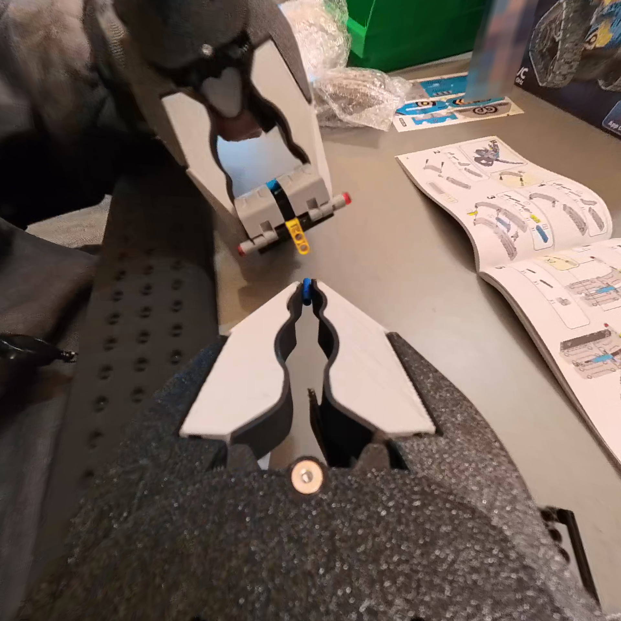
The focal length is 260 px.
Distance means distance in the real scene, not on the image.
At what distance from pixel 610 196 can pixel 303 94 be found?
1.049 feet

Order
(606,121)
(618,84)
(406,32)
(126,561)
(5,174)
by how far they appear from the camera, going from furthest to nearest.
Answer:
(406,32), (606,121), (618,84), (5,174), (126,561)

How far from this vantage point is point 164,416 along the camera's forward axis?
0.07m

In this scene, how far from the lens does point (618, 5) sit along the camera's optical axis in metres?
0.26

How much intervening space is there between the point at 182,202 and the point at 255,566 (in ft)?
0.97

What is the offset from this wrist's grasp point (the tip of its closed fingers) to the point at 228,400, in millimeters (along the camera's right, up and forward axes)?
(-22, -40, -81)

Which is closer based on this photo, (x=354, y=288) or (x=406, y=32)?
(x=354, y=288)

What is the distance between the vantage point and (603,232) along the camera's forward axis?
0.756ft

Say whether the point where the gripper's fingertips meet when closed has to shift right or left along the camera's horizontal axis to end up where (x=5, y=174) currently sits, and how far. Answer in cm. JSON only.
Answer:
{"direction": "left", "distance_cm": 30.7}

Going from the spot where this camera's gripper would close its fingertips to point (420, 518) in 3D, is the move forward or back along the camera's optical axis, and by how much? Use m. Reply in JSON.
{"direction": "back", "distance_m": 0.106}

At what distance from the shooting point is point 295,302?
11.9 cm

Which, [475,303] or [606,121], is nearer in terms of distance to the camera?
[475,303]

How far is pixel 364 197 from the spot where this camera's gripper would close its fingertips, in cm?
17.9

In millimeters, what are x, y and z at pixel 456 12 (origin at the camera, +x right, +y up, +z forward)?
(213, 434, 379)

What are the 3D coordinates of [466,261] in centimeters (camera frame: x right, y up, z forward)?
(14.1, 4.4, 23.5)

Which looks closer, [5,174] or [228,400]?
[228,400]

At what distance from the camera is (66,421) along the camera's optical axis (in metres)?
0.17

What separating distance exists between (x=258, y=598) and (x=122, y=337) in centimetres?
20.5

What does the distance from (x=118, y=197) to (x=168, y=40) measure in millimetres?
176

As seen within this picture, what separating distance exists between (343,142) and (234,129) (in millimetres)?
173

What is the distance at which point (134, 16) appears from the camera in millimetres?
147

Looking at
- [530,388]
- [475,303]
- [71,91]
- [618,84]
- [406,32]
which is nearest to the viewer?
[530,388]

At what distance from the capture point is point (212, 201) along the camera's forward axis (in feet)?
0.60

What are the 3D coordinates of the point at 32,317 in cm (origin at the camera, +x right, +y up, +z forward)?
(-21.0, -0.5, 19.7)

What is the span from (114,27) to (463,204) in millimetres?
323

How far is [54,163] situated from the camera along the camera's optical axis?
0.28 m

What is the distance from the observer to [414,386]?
0.246ft
